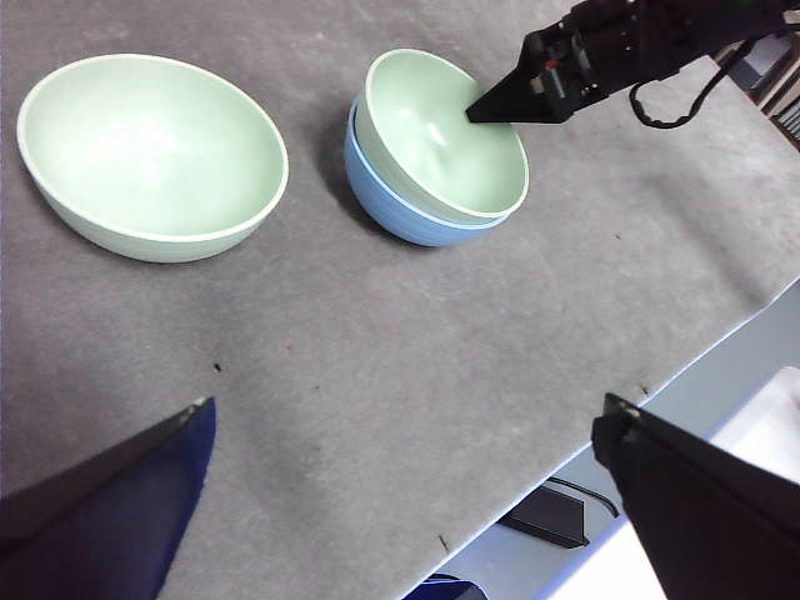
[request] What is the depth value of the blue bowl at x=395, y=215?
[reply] around 38.0 cm
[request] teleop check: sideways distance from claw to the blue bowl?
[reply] 0.9 cm left
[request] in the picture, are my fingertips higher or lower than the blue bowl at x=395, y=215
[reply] lower
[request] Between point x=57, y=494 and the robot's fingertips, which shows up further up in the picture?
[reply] the robot's fingertips
